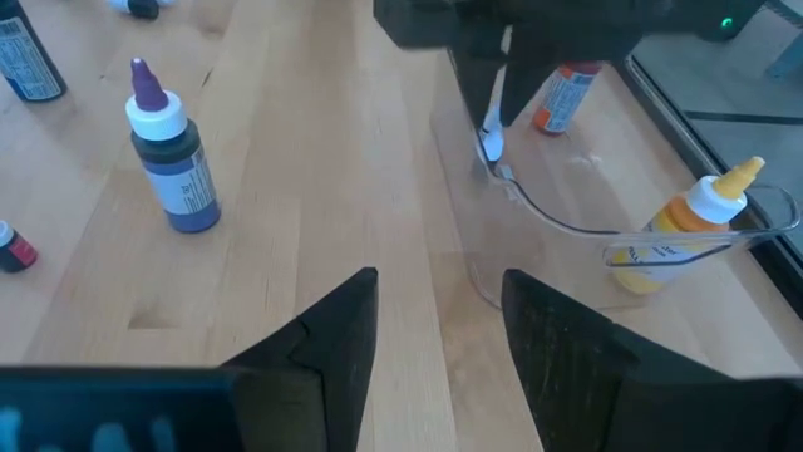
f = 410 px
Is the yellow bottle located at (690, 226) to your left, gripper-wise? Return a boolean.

false

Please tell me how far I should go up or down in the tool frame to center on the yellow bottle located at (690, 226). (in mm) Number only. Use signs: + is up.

-32

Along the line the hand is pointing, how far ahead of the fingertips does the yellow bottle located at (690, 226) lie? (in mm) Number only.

136

